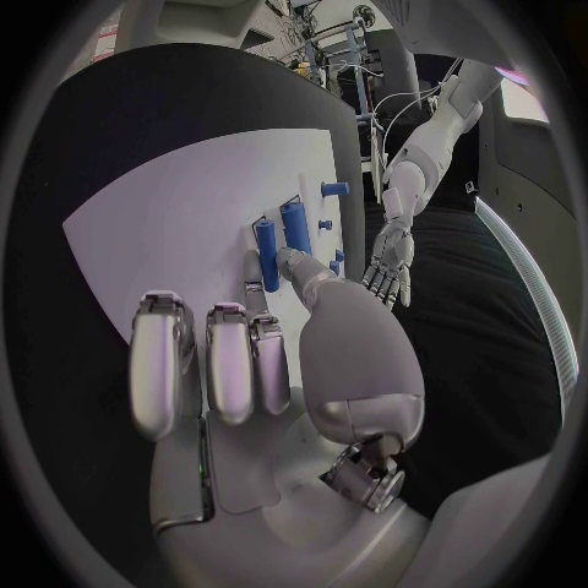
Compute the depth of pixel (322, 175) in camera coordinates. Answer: I'd say 25.3 centimeters.
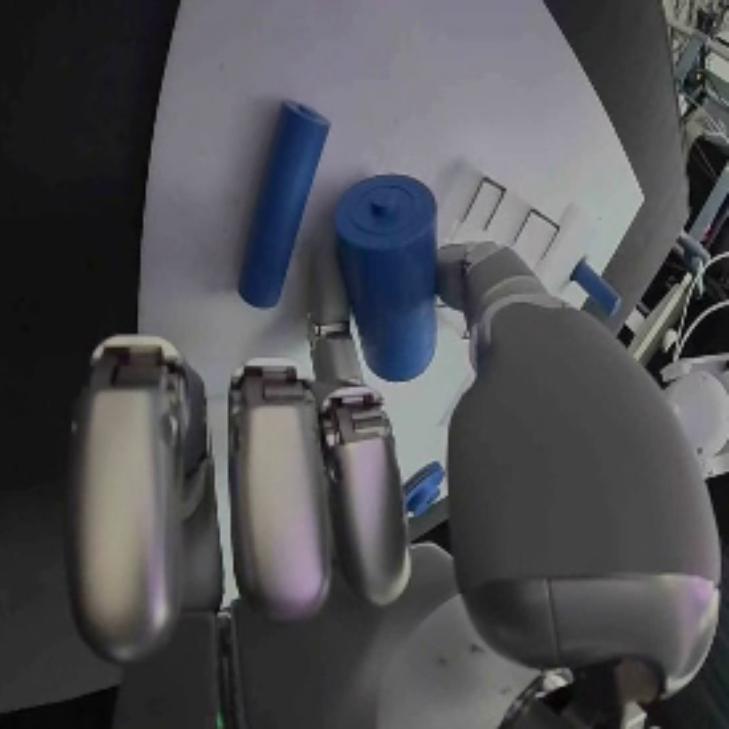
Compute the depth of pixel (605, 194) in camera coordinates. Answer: I'd say 22.0 centimeters.
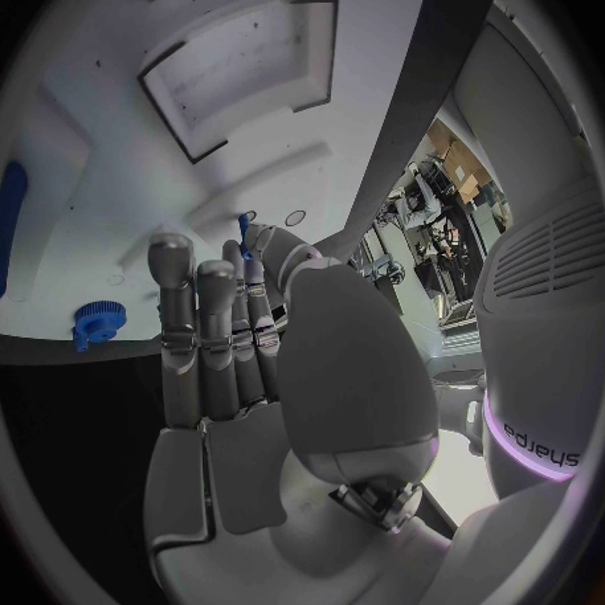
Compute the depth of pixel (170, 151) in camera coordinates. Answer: I'd say 6.1 centimeters.
